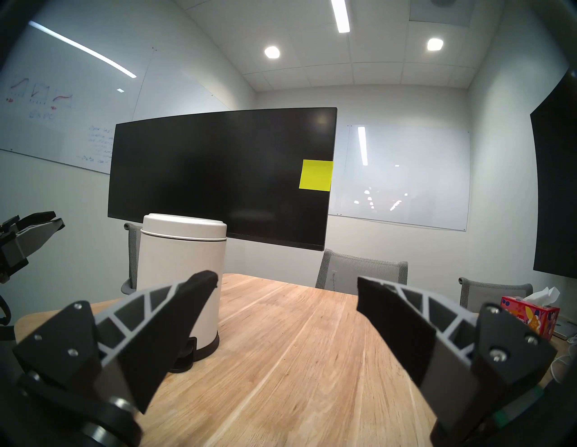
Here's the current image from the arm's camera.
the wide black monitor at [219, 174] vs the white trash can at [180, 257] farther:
The wide black monitor.
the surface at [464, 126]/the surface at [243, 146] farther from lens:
The surface at [464, 126].
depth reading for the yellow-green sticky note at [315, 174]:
0.54 metres.
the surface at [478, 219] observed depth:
2.02 metres.
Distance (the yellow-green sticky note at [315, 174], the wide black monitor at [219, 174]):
0.27 metres.
